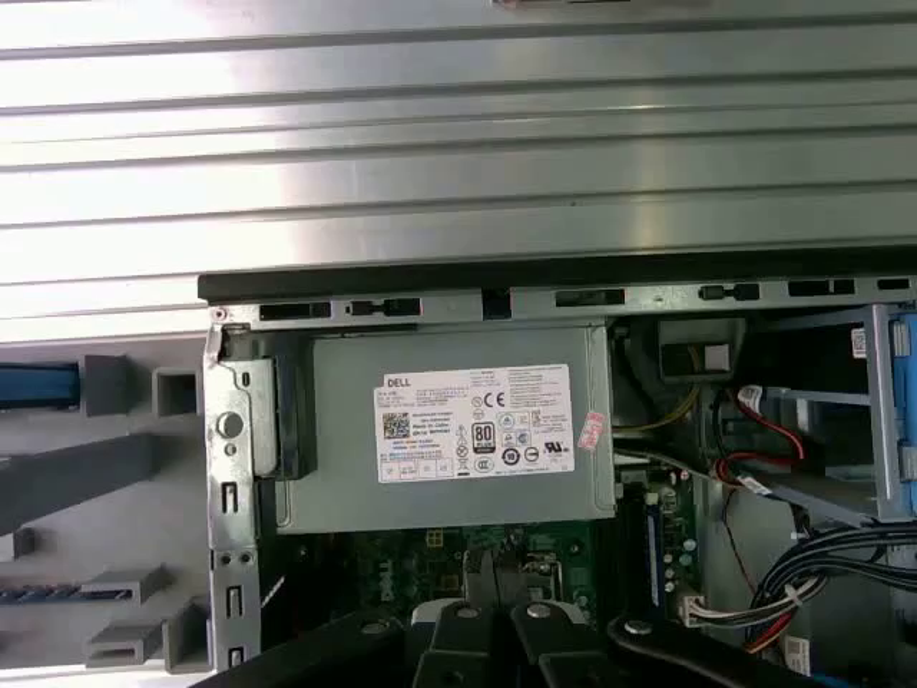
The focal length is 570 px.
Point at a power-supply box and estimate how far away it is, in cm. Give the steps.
Position in the image: (452, 432)
Edges: (314, 434), (585, 421)
Apparent span = sqrt((585 - 314)^2 + (434 - 421)^2) = 271 px
True span: about 10.6 cm
Depth = focal length * true span / apparent span = 570 * 10.6 / 271 = 22.3 cm
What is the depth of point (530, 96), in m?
0.385
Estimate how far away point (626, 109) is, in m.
0.386
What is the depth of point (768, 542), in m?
0.364
